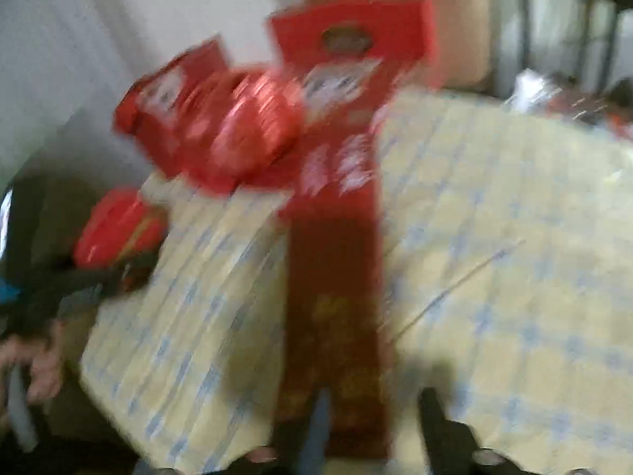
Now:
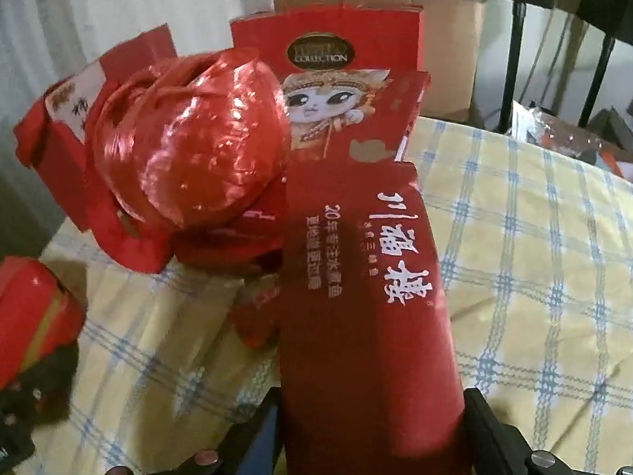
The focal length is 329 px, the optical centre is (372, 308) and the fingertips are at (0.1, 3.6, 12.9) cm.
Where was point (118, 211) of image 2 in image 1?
[196, 166]
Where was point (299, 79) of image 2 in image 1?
[323, 67]
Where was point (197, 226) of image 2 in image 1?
[244, 176]
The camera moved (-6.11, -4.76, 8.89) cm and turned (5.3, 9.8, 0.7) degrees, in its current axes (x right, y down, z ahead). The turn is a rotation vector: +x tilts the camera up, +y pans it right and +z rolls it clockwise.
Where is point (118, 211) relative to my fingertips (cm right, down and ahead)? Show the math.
In image 1: (196, 166)
Lens distortion: too large to triangulate
Depth ≈ 13.5 cm
Right of the camera ≈ -14.0 cm
Down from the camera ≈ -5.3 cm
From the fingertips = (right, down, depth) − fingertips = (-14.0, -5.3, 13.5) − (0.1, 3.6, 12.9) = (-14.1, -8.9, 0.6) cm
If I closed now, would that point be between the fingertips? no
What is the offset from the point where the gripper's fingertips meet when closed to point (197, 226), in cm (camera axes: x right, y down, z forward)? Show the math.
In image 1: (244, 176)
Lens distortion: too large to triangulate
Depth ≈ 14.7 cm
Right of the camera ≈ -8.9 cm
Down from the camera ≈ -4.2 cm
From the fingertips = (right, down, depth) − fingertips = (-8.9, -4.2, 14.7) − (0.1, 3.6, 12.9) = (-9.0, -7.8, 1.8) cm
If I closed now, would that point be between the fingertips? no
